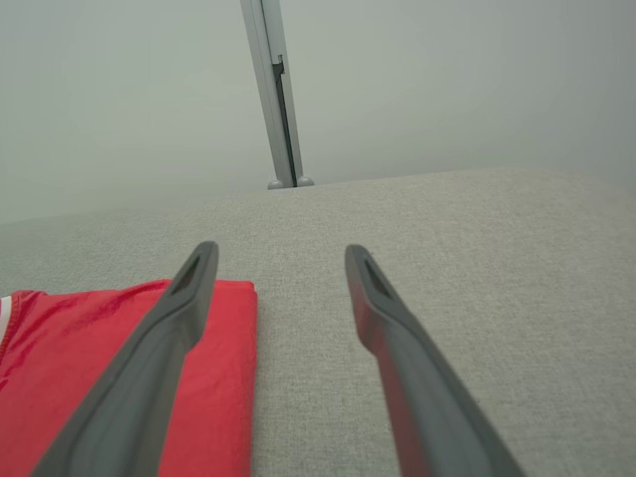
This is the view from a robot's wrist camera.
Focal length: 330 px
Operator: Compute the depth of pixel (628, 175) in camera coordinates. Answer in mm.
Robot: 703 mm
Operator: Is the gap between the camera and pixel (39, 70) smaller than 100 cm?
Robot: yes
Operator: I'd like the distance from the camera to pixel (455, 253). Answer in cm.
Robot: 30.6 cm
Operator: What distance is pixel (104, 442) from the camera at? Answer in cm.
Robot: 4.8 cm
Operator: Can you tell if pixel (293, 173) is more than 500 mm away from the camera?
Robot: yes
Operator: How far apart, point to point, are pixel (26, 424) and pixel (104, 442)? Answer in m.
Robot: 0.212 m
